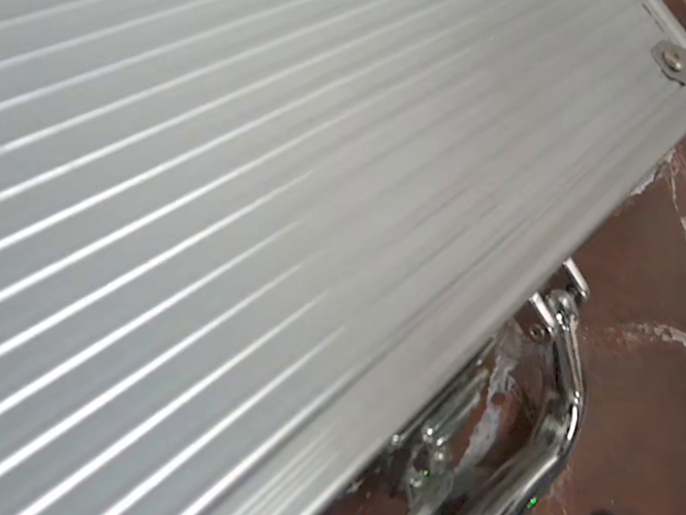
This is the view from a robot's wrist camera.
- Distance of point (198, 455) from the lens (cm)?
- About 9.1 centimeters.
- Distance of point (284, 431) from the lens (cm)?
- About 9.4 centimeters.
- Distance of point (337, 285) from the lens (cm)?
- About 10.2 centimeters.
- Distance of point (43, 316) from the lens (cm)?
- About 9.1 centimeters.
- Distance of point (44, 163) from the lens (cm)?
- About 9.5 centimeters.
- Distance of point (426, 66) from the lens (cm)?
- About 12.0 centimeters.
